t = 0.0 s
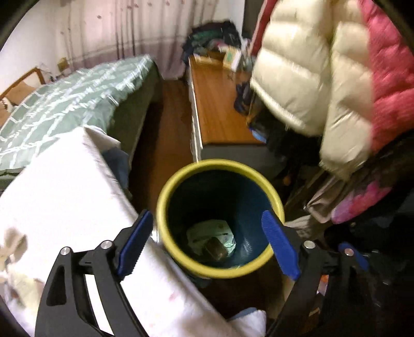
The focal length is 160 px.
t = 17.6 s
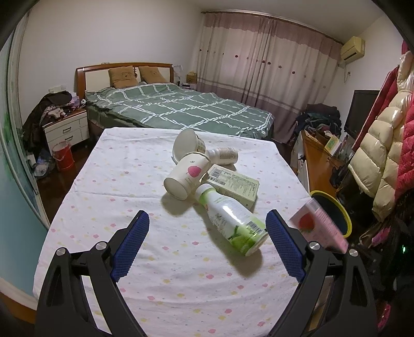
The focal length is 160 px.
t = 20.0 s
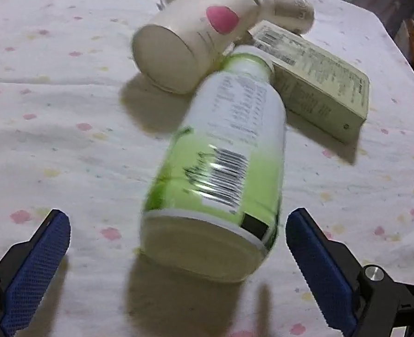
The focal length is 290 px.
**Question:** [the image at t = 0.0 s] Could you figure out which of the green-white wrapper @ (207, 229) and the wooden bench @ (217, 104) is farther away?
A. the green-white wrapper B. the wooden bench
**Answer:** B.

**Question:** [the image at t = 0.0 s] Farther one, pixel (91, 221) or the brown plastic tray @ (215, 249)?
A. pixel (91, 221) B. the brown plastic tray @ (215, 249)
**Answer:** B.

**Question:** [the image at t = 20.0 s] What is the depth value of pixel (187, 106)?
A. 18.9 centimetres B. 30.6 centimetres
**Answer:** A.

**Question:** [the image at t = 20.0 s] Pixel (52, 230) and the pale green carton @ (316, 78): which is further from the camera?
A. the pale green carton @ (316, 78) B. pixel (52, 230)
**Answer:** A.

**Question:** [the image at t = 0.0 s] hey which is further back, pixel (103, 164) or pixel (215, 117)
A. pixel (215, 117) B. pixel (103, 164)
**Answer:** A.

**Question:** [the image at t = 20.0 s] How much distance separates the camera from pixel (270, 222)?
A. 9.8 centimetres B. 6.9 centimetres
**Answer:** A.

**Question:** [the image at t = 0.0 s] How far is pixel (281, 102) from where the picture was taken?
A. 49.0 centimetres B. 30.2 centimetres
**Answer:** B.

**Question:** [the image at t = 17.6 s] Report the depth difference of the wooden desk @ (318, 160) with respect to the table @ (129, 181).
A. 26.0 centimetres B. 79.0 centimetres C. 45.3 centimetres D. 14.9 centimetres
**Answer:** B.

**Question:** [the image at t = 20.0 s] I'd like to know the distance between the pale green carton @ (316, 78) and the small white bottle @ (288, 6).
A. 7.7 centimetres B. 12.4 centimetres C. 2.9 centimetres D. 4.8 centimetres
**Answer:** B.

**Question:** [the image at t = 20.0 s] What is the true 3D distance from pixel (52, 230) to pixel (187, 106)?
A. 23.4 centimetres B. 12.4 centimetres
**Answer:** B.

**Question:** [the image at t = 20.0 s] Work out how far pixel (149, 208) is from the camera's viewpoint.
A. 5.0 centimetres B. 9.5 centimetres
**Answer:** B.

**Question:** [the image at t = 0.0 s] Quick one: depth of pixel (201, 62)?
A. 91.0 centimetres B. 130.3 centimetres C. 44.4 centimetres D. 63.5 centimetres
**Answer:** B.

